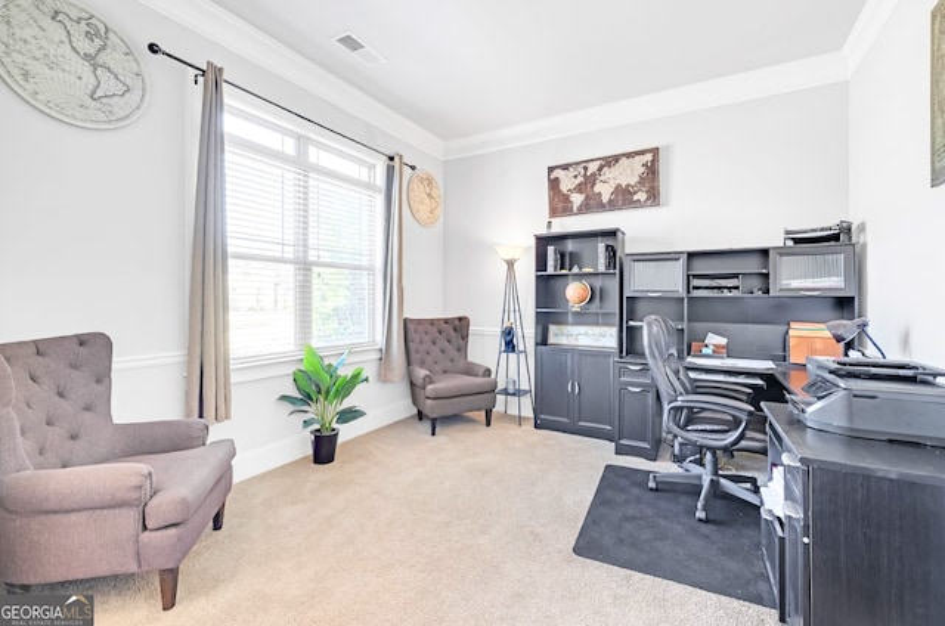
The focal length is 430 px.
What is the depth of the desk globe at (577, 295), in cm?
402.0
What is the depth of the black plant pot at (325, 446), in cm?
315.6
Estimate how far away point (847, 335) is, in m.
2.31
